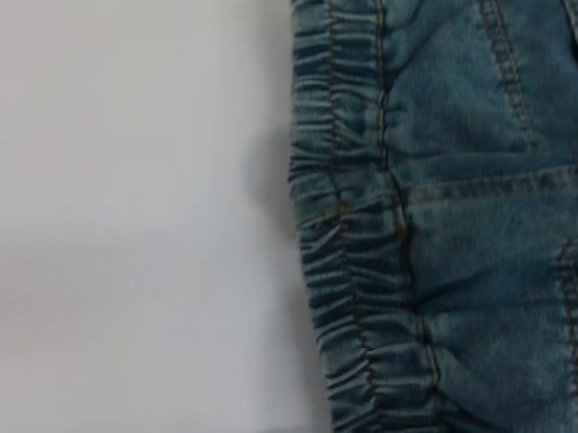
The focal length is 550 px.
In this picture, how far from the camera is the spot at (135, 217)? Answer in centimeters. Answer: 26.2 cm
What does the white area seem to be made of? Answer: It looks like a smooth, hard material, but the blur makes it hard to tell exactly what.
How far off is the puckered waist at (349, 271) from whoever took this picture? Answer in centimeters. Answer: 23.8 cm
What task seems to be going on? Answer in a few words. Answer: Handling or folding clothing
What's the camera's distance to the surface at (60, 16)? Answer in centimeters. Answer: 30.1 cm
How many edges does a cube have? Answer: A cube has twelve edges.
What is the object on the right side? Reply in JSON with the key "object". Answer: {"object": "blue denim garment"}
